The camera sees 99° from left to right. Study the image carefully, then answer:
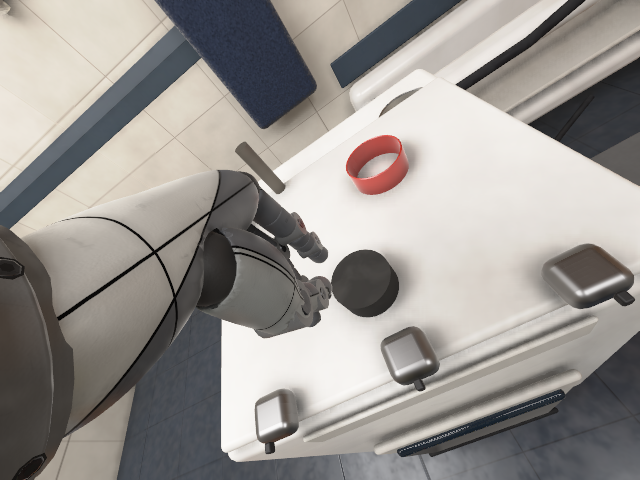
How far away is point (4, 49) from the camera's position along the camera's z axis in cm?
93.0

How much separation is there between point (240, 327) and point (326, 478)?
3.168ft

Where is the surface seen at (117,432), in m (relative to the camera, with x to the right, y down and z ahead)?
(-1.234, 1.173, 1.677)

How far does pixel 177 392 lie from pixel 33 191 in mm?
1300

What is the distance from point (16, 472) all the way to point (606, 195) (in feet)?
1.458

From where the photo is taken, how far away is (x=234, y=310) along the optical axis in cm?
9.0

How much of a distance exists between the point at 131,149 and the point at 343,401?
1.406 metres

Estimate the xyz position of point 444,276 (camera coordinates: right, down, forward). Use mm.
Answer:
(154, 45, 340)

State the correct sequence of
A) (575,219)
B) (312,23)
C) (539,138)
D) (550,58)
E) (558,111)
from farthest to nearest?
(558,111), (550,58), (312,23), (539,138), (575,219)

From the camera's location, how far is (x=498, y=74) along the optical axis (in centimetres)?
124.5

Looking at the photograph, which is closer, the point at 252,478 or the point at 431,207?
the point at 431,207

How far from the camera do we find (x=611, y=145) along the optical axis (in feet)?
3.757

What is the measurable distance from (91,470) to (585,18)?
3.233 m

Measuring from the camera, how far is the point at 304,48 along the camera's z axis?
1.134m

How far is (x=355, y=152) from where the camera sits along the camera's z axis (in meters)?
0.501

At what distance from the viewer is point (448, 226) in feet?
1.221

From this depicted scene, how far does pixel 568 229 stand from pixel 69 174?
172.6 cm

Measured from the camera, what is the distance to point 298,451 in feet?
1.469

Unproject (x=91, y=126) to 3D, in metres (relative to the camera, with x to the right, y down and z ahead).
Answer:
(-0.946, -0.470, 1.139)

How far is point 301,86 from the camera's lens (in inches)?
44.13

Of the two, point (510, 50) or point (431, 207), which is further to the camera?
point (510, 50)

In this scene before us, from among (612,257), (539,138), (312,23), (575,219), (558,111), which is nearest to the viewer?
(612,257)

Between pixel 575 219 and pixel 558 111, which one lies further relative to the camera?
pixel 558 111
